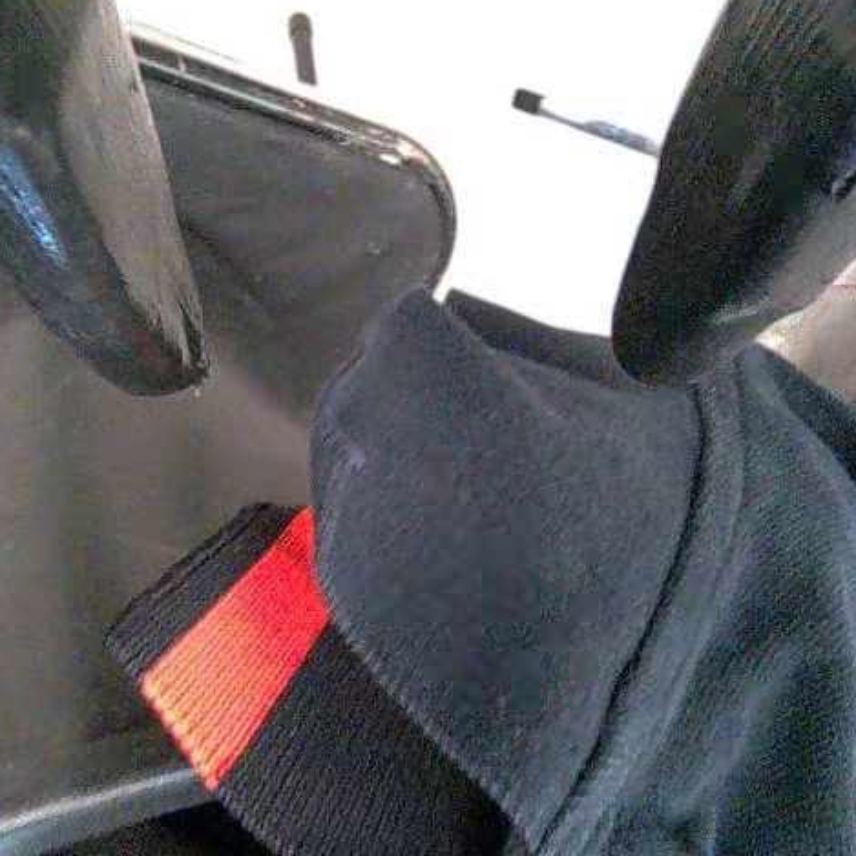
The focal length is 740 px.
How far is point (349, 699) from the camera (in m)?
0.083
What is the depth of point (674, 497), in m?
0.107
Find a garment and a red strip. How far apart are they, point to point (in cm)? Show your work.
Garment: pixel (626, 614), depth ≈ 8.9 cm
Red strip: pixel (216, 683), depth ≈ 8.5 cm
Offset across the image ≈ 5.0 cm
Depth offset = 8.9 - 8.5 = 0.4 cm
Distance = sqrt(offset across the image^2 + depth offset^2) = sqrt(5.0^2 + 0.4^2) = 5.0 cm
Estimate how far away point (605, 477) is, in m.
0.100
